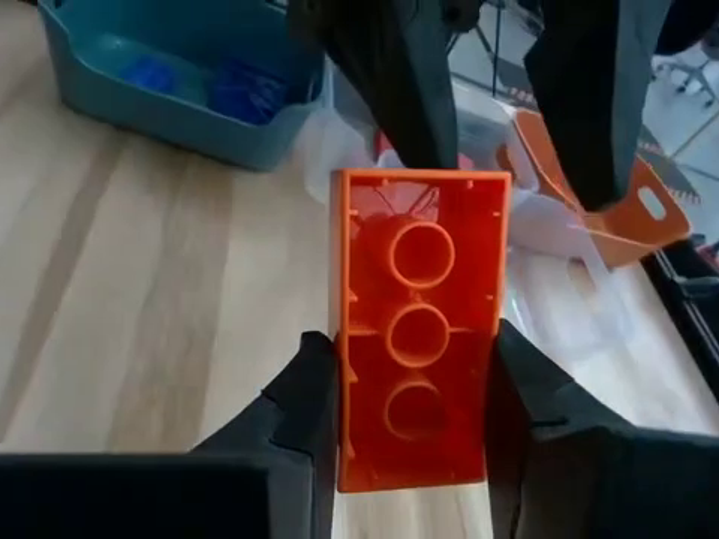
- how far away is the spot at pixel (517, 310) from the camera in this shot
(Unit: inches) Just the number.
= 17.5
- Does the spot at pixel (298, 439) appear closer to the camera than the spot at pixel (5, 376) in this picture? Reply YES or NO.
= YES.
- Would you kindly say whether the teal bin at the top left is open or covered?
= The teal bin is open at the top.
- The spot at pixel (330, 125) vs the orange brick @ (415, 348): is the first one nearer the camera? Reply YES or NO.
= NO.
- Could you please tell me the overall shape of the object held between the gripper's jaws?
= It is a rectangular block with round tubes inside it.
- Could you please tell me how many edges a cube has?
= A cube has 12 edges.
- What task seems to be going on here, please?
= Picking up a toy brick
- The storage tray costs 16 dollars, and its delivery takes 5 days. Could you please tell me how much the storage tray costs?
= The storage tray costs 16 dollars.
